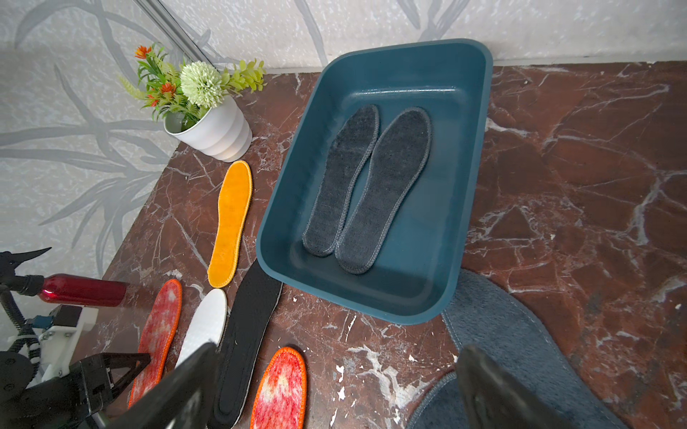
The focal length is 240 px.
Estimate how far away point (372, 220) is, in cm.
34.2
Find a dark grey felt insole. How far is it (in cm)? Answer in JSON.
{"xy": [356, 137], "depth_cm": 40.1}
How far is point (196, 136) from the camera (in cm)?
42.2
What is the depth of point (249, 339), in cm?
35.3
